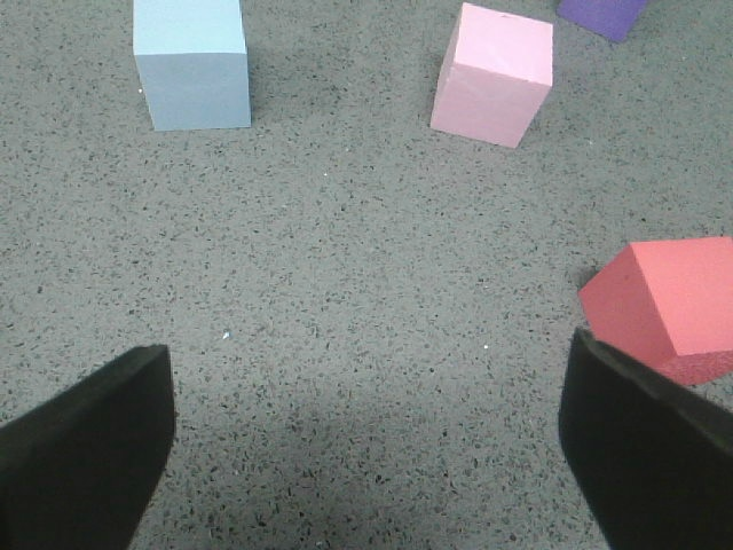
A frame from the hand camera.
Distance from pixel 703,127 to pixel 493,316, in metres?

Just about 0.249 metres.

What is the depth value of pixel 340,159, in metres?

Around 0.367 metres.

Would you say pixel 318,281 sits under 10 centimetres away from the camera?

No

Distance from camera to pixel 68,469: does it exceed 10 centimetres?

No

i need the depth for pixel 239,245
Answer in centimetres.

Pixel 239,245 sits about 32.4 centimetres away.

